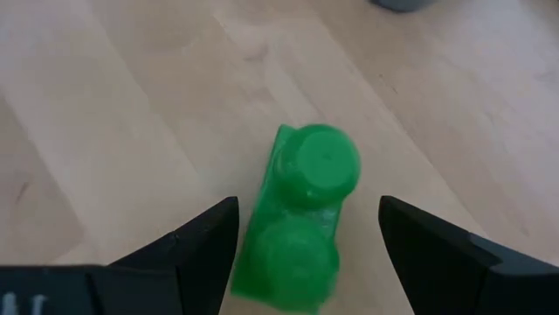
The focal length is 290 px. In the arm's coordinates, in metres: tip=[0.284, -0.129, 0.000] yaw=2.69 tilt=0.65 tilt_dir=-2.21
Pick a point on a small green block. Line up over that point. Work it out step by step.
Small green block: at (305, 222)
Spot straight below the gripper: (308, 207)
Offset right in the picture: about -0.005 m
Offset up in the picture: about -0.007 m
Picture right, in the arm's axes = (cos(yaw), sin(yaw)) = (cos(2.69), sin(2.69)) = (-0.900, 0.436)
Picture up, in the arm's axes = (-sin(yaw), cos(yaw)) = (-0.436, -0.900)
Move = offset right * picture right + offset up * picture up = -0.005 * (-0.900, 0.436) + (-0.007) * (-0.436, -0.900) = (0.008, 0.004) m
Target = tip + move = (0.284, -0.129) + (0.008, 0.004) = (0.292, -0.125) m
Length of the move = sqrt(0.008^2 + 0.004^2) = 0.009 m
Lined up already (within 0.02 m)? 0.009 < 0.02, so yes
